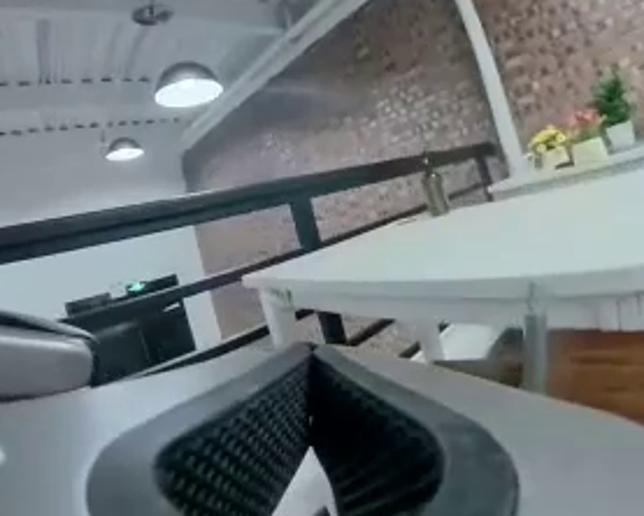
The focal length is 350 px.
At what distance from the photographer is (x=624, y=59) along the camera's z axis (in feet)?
4.35

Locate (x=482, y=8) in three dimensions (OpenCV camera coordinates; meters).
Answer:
(1.055, -1.546, 1.757)

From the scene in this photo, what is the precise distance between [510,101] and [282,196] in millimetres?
1694

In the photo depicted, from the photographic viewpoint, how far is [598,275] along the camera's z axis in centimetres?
27.9

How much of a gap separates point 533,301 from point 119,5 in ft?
10.29

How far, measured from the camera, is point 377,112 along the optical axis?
2.64 m

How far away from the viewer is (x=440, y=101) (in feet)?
7.28

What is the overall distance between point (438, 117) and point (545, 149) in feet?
3.45

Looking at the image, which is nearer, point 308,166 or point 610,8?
point 610,8

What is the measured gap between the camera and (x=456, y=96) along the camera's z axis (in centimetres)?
212.3

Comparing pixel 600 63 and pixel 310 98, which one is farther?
pixel 310 98

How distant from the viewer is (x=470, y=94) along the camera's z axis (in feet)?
6.72

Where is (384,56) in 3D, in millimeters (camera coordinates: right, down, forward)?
(504, -1547, 2409)

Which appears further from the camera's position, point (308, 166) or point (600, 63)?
point (308, 166)

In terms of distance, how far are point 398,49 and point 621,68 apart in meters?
1.53

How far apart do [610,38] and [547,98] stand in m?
0.50

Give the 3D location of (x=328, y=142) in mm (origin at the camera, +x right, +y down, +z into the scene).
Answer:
(68, -1071, 3151)

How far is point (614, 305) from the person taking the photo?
0.28 m

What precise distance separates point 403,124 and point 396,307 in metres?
2.32

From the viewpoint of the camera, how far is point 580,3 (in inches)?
53.37

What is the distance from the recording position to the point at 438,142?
2353 mm
